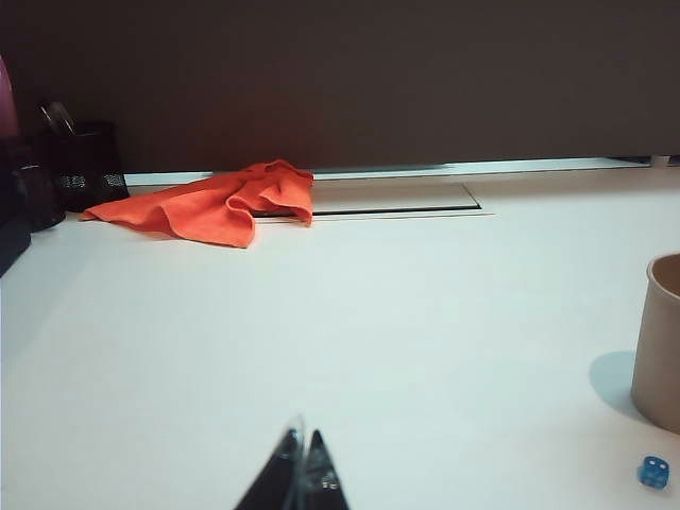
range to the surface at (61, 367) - 36.0 centimetres
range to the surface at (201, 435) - 30.0 centimetres
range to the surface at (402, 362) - 35.7 centimetres
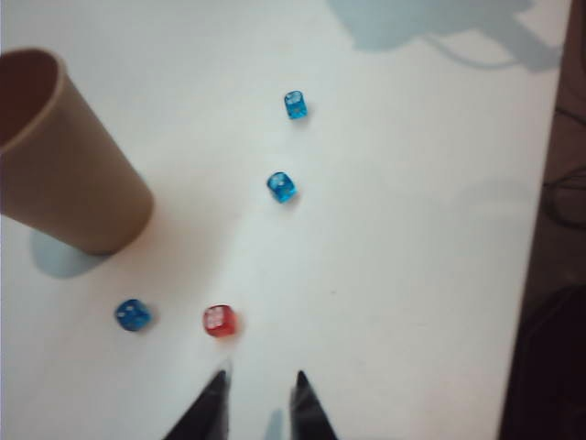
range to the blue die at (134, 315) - 20.3 centimetres
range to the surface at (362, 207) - 21.6 centimetres
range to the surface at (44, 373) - 21.0 centimetres
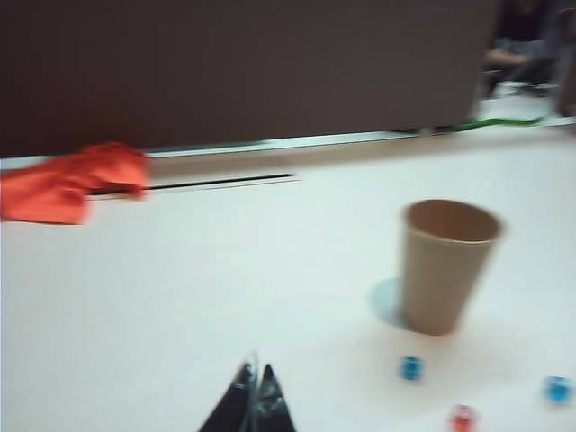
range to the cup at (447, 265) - 29.2 centimetres
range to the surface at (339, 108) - 73.9 centimetres
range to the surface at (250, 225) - 49.3 centimetres
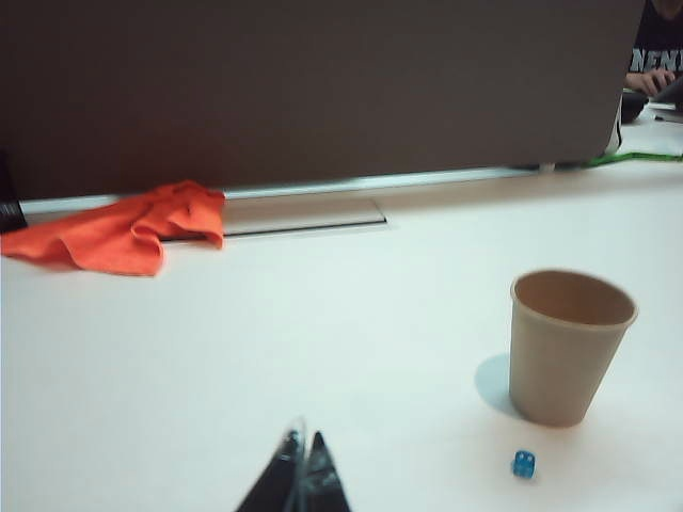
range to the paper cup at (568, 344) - 29.6 centimetres
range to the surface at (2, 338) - 42.9 centimetres
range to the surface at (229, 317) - 45.7 centimetres
